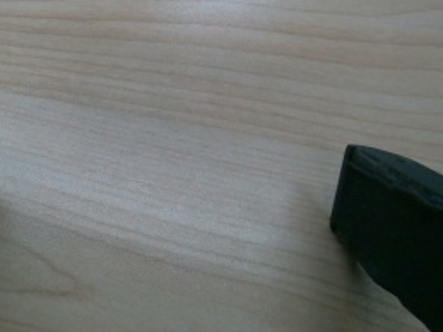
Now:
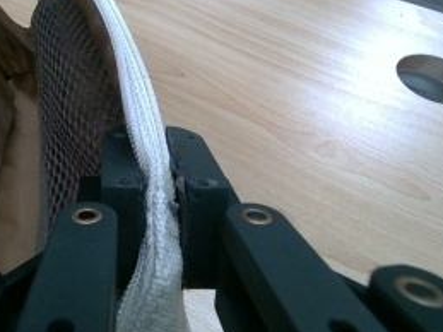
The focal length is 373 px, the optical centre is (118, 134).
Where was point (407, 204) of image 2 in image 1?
out of view
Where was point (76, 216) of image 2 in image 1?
on the gripper
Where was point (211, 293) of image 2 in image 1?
out of view
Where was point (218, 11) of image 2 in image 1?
out of view
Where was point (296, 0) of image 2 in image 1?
out of view
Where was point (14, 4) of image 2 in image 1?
out of view
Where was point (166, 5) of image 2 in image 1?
out of view
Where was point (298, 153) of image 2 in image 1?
out of view
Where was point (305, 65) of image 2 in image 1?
out of view
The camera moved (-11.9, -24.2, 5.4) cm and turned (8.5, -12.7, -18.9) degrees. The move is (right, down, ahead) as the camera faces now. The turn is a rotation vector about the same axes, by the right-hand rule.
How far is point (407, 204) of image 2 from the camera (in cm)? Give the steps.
Match in image 1: out of view, so can't triangulate
Depth ≈ 20.8 cm
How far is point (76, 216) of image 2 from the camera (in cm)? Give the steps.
Match in image 1: it moves with the camera, so can't triangulate
Depth ≈ 7.0 cm
